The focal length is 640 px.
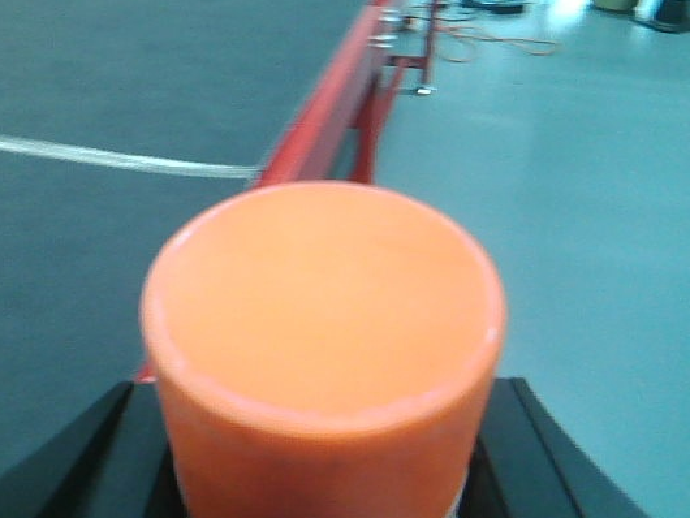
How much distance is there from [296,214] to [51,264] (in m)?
0.53

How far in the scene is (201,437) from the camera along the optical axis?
0.08 metres

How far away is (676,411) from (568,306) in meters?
0.36

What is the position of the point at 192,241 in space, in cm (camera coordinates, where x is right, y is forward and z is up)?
(-2.3, 9.6, 0.3)

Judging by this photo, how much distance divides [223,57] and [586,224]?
4.627 ft

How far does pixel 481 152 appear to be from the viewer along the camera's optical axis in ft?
7.61

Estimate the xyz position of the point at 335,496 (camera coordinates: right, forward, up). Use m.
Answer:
(-0.001, 0.078, -0.028)

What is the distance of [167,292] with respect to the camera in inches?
3.43

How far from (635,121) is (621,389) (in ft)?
4.42

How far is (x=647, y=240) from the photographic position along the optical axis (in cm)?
195.1

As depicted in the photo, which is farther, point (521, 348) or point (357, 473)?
point (521, 348)

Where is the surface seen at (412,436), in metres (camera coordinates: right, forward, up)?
(0.008, 0.075, -0.020)

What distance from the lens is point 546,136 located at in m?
2.42

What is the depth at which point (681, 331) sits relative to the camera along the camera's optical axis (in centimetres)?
167.7

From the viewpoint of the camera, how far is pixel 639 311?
1729 mm

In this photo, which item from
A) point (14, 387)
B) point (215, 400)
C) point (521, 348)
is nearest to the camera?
point (215, 400)

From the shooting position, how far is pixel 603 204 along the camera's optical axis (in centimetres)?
208.3

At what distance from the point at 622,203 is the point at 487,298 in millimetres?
2184

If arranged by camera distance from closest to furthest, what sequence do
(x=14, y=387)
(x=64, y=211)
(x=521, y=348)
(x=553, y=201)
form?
(x=14, y=387) → (x=64, y=211) → (x=521, y=348) → (x=553, y=201)

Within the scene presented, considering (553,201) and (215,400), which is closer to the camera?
(215,400)

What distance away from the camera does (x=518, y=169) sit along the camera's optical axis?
2.24 metres

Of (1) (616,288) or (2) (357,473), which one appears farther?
(1) (616,288)

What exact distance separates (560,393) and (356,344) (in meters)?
1.54
